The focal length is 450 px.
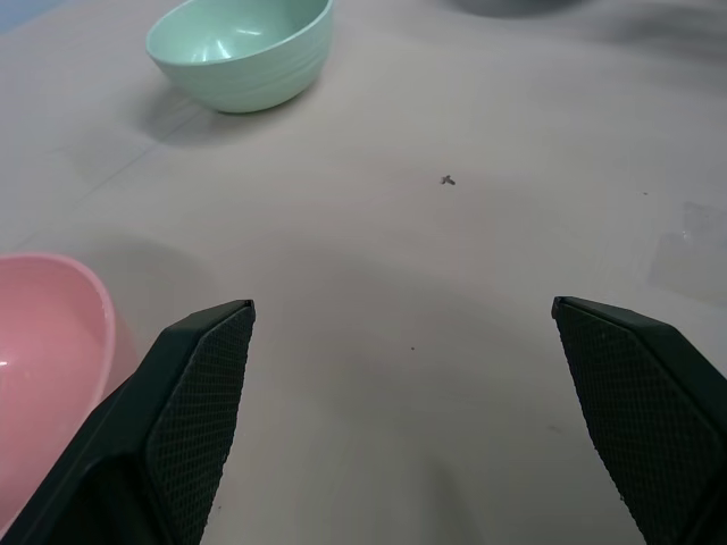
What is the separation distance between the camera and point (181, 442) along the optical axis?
64 millimetres

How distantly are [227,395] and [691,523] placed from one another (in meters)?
0.075

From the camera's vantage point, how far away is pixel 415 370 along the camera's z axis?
0.577 feet

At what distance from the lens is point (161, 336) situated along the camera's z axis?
0.075 m

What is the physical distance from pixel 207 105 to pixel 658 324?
0.319 m

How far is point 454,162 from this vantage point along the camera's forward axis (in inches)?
9.97

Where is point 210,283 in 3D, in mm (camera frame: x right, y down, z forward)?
(-78, 5, 230)

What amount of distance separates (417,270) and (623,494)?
0.467 feet

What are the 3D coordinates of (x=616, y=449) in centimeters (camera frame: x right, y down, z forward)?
(4.4, 3.1, 7.8)

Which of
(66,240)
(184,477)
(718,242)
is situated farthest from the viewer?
(66,240)

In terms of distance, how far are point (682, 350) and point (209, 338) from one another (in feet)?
0.250

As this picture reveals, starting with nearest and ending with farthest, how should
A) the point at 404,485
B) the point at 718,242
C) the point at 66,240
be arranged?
the point at 404,485 < the point at 718,242 < the point at 66,240

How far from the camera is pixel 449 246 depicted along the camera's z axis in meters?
0.216

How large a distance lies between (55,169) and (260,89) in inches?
6.98

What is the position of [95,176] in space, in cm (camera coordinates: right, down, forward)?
(-19.2, -7.0, 31.8)

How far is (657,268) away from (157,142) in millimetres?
326

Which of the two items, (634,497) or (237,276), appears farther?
(237,276)

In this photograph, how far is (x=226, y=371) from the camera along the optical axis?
0.083 metres

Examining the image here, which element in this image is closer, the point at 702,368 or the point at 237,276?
the point at 702,368

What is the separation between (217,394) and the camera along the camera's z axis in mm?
78

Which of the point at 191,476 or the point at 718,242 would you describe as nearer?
the point at 191,476

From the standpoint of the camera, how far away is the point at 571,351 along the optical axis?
0.095 metres

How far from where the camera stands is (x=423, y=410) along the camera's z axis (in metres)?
0.164
